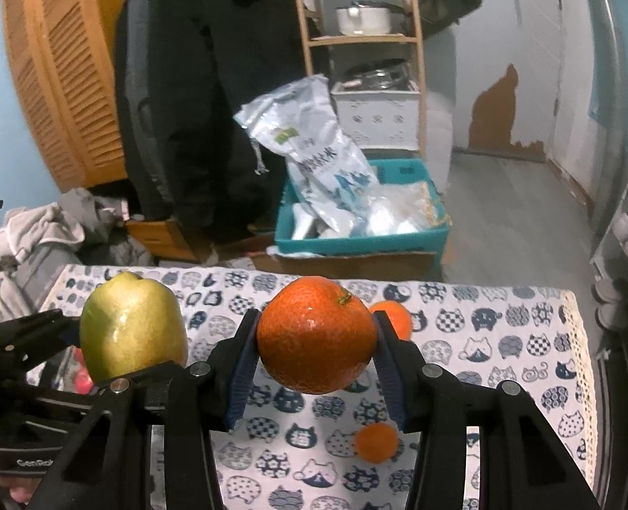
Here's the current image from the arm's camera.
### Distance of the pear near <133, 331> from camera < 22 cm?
Yes.

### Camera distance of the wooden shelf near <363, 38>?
Around 52.6 cm.

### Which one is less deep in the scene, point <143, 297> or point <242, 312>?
Point <143, 297>.

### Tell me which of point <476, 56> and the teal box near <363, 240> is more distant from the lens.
Point <476, 56>.

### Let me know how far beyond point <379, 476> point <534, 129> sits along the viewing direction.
Around 89.2 cm.

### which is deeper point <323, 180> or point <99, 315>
Point <323, 180>.

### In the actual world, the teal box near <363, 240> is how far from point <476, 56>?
Around 131.9 cm.

